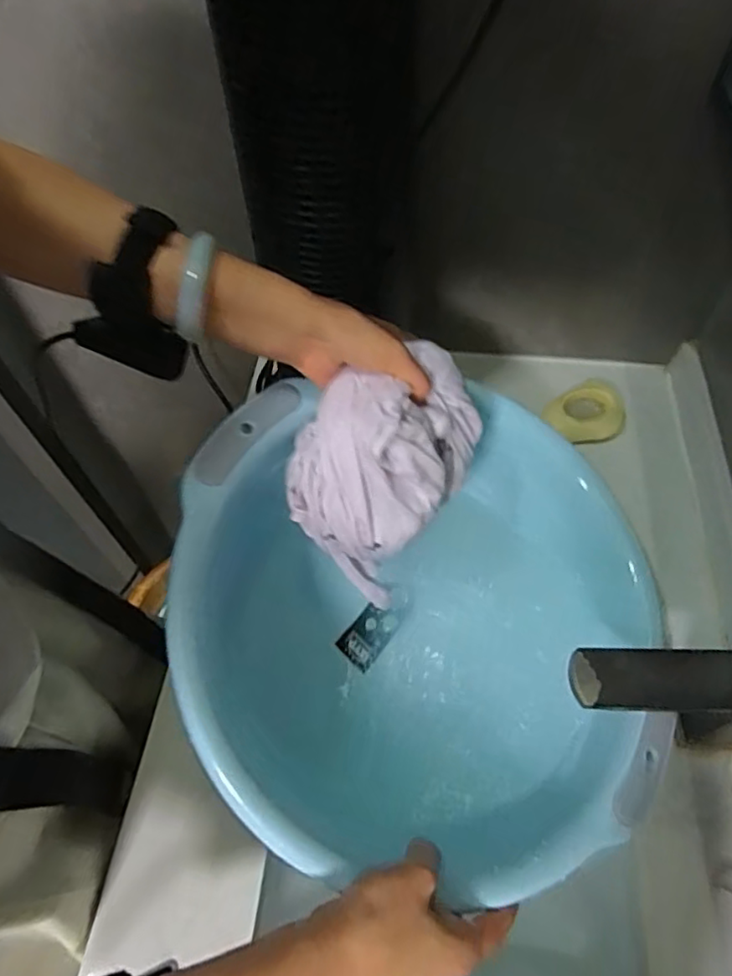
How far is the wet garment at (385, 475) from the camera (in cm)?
45.8
